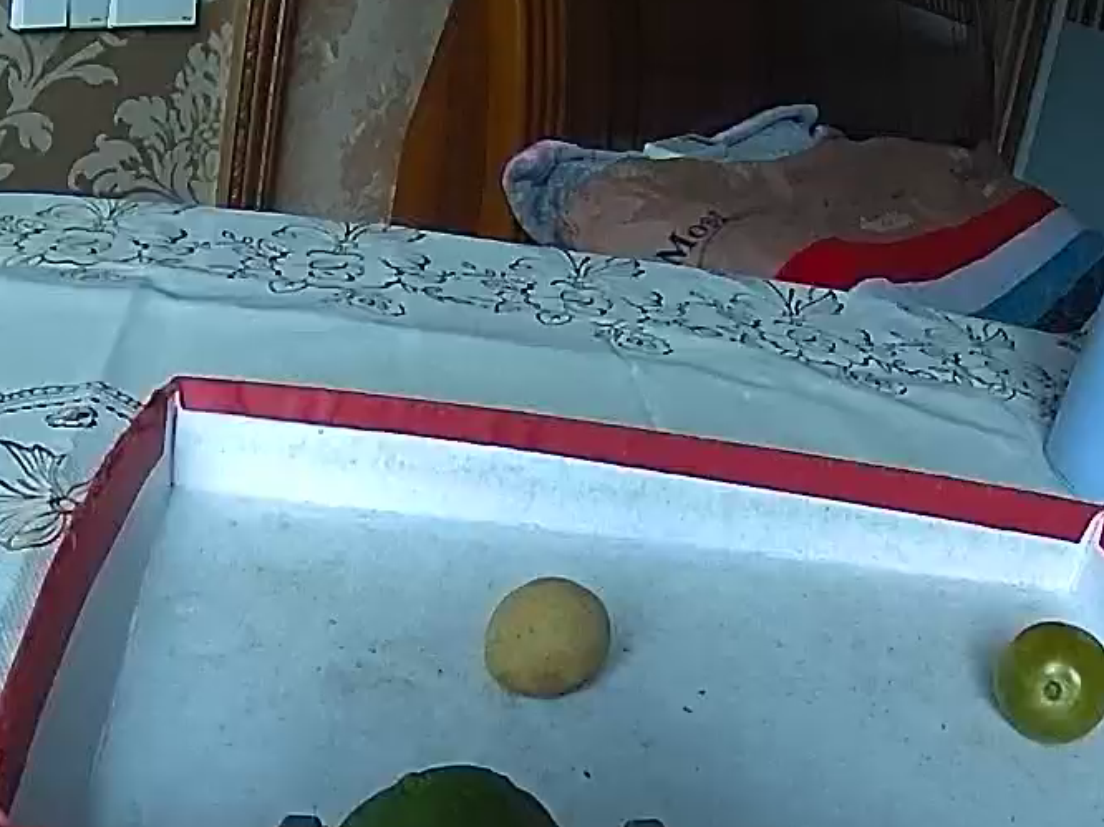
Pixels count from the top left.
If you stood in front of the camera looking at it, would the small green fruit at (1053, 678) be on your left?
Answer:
yes
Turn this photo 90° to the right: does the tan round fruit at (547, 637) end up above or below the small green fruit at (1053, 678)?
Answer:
above
